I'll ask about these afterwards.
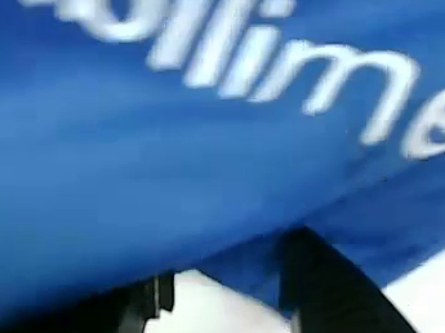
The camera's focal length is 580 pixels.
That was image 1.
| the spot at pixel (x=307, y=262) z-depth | 121 millimeters |
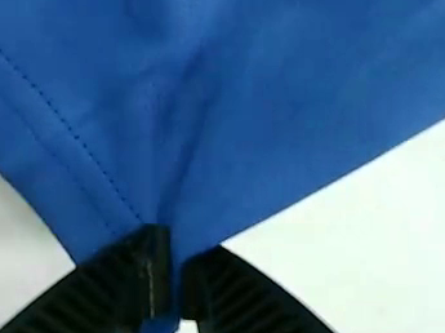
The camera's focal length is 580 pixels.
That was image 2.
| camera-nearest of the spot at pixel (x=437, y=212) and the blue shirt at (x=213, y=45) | The blue shirt at (x=213, y=45) |
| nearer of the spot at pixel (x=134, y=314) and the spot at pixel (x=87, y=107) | The spot at pixel (x=134, y=314) |
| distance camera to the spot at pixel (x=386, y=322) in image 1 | 101 millimeters |
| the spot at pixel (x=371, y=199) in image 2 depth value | 172 millimeters |
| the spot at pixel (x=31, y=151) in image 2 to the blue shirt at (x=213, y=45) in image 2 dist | 49 millimeters |
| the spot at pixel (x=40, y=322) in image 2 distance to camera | 97 millimeters |
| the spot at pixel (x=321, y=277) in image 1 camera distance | 116 millimeters |
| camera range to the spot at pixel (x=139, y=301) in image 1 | 116 millimeters |
